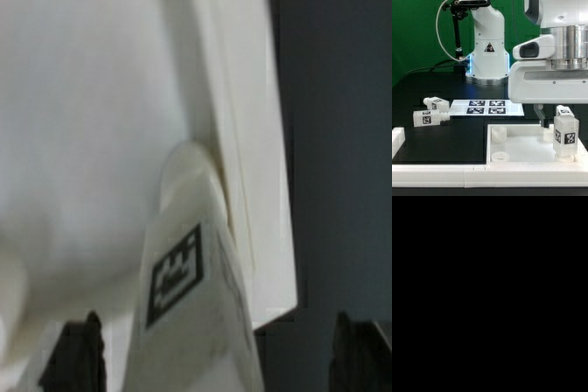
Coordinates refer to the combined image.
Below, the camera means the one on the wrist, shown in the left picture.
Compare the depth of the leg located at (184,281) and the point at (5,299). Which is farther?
point at (5,299)

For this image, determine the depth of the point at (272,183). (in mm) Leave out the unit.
133

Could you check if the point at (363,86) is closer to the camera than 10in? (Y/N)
Y

